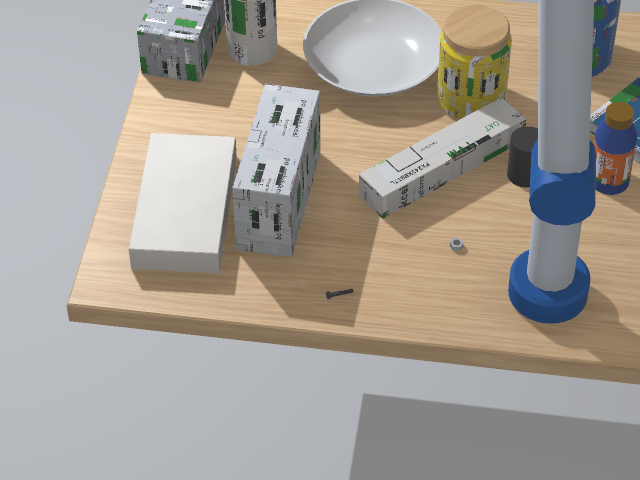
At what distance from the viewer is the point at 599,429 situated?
2564 mm

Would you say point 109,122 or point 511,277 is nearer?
point 511,277

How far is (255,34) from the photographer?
83.51 inches

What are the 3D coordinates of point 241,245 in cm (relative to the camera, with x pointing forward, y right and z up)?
(196.4, -8.4, -0.6)

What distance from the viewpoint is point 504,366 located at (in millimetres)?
1892

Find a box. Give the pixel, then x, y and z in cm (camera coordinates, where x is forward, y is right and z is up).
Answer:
(439, 158), at (201.0, 13.2, 9.0)

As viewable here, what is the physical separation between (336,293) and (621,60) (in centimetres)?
49.8

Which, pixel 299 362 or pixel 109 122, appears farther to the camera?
pixel 109 122

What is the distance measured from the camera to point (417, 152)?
201.7 centimetres

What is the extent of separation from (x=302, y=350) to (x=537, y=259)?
85.2cm

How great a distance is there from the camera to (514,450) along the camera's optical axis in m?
2.541

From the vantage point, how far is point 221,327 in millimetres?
1913

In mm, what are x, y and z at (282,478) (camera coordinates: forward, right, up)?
(2513, -52, -328)

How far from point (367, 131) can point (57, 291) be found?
81.5 centimetres

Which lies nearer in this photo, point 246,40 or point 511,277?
point 511,277

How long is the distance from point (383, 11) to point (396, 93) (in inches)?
5.63

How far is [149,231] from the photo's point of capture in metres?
1.946

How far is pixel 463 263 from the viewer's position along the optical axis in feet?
6.418
